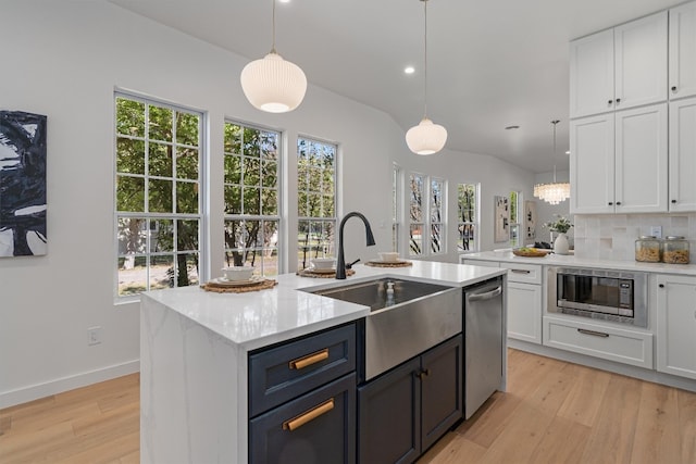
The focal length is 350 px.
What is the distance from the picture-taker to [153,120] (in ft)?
10.2

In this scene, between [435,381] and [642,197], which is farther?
[642,197]

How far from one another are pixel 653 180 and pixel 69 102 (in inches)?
181

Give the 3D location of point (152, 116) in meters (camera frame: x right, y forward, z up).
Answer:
(-1.72, 3.12, 1.02)

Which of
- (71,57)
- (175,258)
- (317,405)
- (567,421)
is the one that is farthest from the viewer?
(175,258)

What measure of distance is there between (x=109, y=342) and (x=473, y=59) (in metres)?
4.23

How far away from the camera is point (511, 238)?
9.68m

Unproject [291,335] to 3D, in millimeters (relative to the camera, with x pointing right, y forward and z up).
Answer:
(-174, 1098, -321)

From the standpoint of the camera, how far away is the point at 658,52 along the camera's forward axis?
9.40 ft

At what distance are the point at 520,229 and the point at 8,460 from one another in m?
10.6

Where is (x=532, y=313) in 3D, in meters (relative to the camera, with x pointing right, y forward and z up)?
(1.69, 3.23, -0.75)

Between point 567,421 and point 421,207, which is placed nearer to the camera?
point 567,421

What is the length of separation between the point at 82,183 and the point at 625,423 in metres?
3.99

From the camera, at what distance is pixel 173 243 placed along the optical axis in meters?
3.23

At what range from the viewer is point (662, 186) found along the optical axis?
286 cm

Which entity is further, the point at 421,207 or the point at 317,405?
the point at 421,207

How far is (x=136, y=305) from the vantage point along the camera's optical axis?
9.59 feet

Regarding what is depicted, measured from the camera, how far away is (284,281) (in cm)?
193

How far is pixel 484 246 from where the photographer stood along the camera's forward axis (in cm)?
849

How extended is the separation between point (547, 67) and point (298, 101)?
3.26 m

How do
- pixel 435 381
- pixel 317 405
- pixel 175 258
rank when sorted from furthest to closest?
pixel 175 258 > pixel 435 381 > pixel 317 405

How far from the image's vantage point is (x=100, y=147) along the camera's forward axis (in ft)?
8.96

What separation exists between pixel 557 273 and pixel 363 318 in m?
2.43
